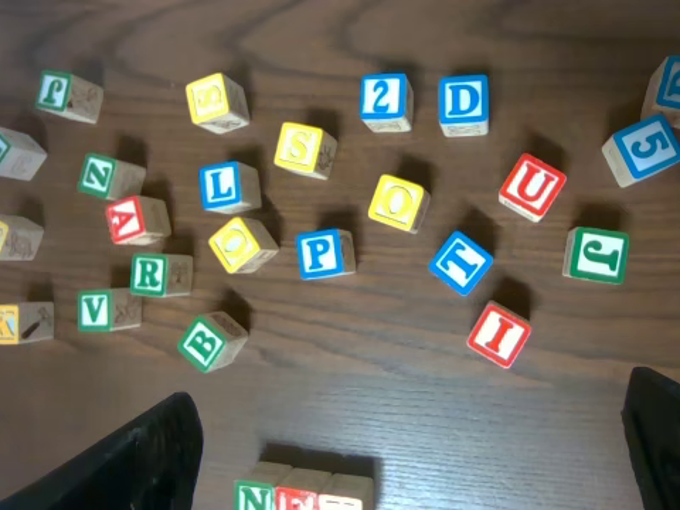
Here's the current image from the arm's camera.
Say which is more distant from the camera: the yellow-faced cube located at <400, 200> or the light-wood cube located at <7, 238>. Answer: light-wood cube
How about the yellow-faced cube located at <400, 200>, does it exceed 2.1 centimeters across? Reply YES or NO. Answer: YES.
